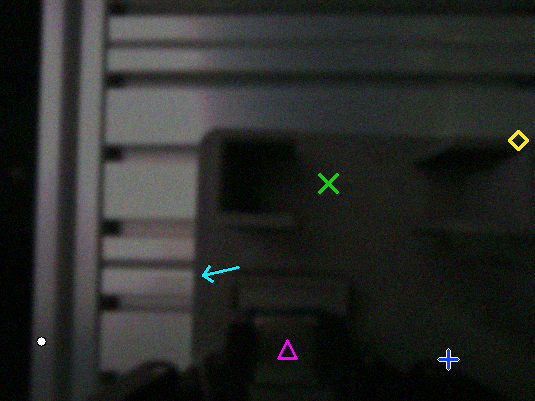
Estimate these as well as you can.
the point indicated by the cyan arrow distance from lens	0.167 m
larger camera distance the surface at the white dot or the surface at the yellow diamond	the surface at the white dot
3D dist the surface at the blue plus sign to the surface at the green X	0.107 m
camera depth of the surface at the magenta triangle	0.149 m
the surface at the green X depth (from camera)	0.167 m
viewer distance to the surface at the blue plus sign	0.164 m
